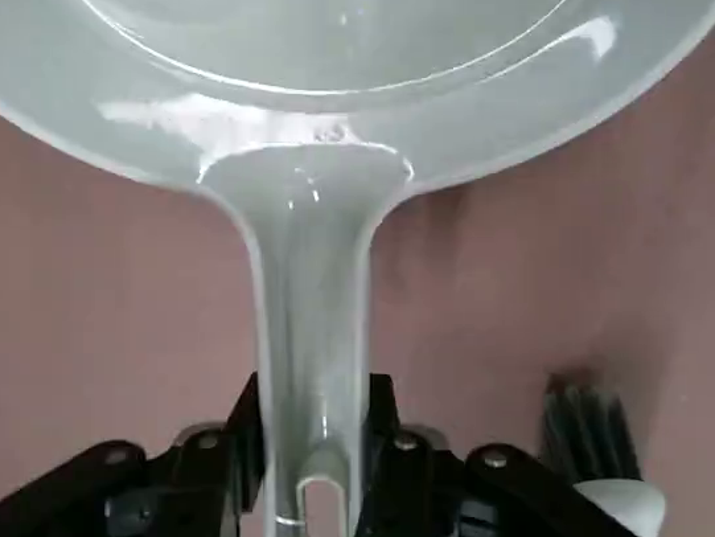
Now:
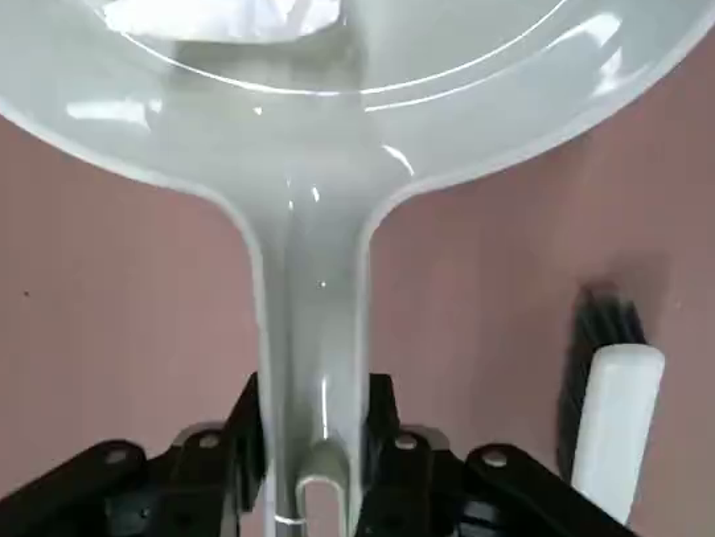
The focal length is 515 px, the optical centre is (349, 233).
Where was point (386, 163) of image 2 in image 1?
moved
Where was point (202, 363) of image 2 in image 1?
hidden
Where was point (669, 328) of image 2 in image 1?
[667, 426]
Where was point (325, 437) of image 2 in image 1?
moved
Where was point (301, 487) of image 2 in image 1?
moved
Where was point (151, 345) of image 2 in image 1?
[9, 451]
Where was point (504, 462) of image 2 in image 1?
on the gripper
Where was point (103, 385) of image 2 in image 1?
out of view
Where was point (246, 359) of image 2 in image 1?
hidden
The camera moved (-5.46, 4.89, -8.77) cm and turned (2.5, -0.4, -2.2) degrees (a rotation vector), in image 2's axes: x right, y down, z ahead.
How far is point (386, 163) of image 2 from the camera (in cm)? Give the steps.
Same point in image 1: it moved, so can't triangulate
Estimated depth ≈ 13.4 cm
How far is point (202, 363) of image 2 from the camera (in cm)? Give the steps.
Same point in image 1: hidden, so can't triangulate
Estimated depth ≈ 38.2 cm
